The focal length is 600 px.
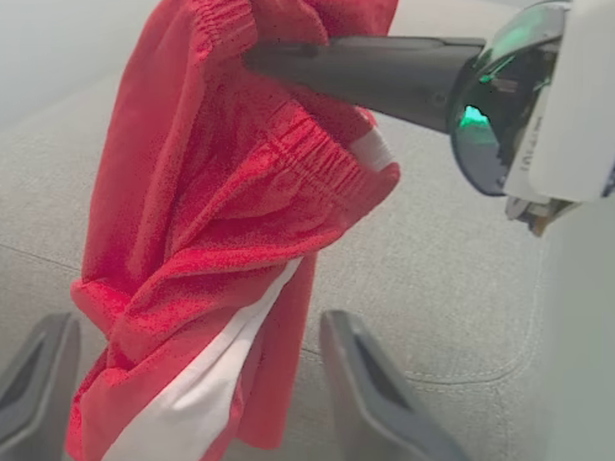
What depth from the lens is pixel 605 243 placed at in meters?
1.223

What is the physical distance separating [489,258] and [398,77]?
278mm

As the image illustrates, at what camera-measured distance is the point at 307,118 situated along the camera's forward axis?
22.0cm

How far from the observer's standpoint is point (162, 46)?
0.213m

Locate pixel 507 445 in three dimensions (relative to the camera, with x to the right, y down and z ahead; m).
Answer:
(0.122, 0.133, 0.380)

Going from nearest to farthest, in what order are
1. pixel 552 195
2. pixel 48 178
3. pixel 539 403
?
pixel 552 195 → pixel 539 403 → pixel 48 178

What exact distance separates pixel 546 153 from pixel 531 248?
0.344 meters

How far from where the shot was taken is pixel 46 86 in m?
0.979

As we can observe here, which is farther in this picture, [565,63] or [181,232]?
[181,232]

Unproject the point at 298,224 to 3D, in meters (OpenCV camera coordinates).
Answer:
(-0.004, -0.002, 0.224)

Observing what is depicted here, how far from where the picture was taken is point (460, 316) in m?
0.406

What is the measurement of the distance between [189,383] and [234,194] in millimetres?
72

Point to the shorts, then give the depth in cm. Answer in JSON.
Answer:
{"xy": [210, 222], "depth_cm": 22.6}

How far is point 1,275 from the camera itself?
0.433 meters

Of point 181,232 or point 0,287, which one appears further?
point 0,287

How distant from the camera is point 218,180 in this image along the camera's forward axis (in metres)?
0.228

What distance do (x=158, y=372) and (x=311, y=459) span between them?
0.199 m

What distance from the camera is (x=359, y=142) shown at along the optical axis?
0.751 feet
